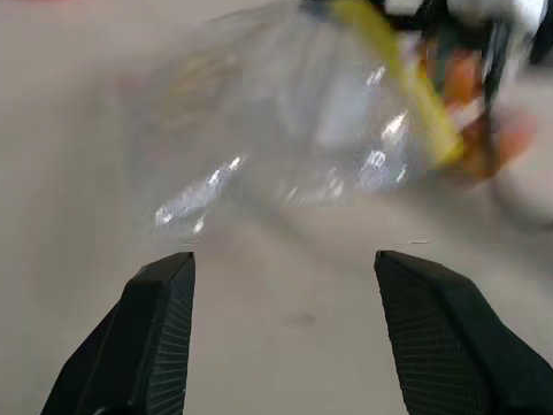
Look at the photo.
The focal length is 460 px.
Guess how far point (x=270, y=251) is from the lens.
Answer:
Approximately 0.250 meters.
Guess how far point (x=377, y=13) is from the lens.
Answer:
Approximately 0.256 meters.
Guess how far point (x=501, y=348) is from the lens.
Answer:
Approximately 0.065 meters.
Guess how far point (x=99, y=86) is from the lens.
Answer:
Approximately 0.306 meters.
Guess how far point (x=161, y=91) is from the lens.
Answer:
Approximately 0.314 meters.
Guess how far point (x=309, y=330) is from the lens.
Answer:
Approximately 0.219 meters.
